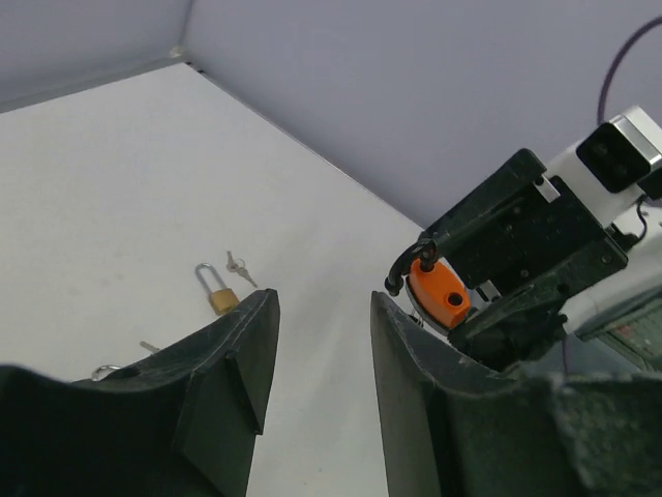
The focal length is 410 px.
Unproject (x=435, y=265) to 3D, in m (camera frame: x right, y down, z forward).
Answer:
(0.061, 0.008, 0.247)

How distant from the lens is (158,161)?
58.1cm

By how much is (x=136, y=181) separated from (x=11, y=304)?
0.727 ft

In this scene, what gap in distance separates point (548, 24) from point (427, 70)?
0.19 metres

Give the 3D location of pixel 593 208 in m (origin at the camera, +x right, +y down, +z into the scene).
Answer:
(0.172, -0.029, 0.267)

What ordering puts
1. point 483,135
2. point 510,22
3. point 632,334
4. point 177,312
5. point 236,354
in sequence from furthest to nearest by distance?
1. point 632,334
2. point 483,135
3. point 510,22
4. point 177,312
5. point 236,354

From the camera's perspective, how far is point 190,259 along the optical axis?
501 mm

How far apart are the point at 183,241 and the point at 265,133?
0.34 meters

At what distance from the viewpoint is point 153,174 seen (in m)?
0.56

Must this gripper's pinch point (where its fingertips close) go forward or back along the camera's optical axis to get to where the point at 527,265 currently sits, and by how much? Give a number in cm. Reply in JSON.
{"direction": "forward", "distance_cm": 14.3}

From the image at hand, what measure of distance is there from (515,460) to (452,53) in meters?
0.76

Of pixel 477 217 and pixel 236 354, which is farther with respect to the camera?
pixel 477 217

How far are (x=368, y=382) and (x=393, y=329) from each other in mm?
440

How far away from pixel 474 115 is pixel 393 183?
0.21 m

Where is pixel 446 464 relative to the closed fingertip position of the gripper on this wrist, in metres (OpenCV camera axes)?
(0.019, 0.012, -0.096)

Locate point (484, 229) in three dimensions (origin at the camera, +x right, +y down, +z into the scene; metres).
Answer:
(0.110, -0.017, 0.298)

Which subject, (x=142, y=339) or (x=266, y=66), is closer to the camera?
(x=142, y=339)

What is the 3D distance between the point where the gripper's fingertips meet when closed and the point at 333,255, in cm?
49.1

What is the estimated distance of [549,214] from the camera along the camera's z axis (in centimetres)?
27.5

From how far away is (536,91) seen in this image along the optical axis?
671mm

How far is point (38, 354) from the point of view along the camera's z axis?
0.35m

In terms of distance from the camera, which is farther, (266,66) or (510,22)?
(266,66)

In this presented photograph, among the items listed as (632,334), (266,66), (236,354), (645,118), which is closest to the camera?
(236,354)

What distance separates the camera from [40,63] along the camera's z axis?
556 millimetres

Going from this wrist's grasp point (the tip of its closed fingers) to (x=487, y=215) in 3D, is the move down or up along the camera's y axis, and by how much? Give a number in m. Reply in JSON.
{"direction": "up", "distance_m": 0.041}

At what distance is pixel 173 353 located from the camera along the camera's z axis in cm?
8.6

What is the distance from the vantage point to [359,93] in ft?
2.54
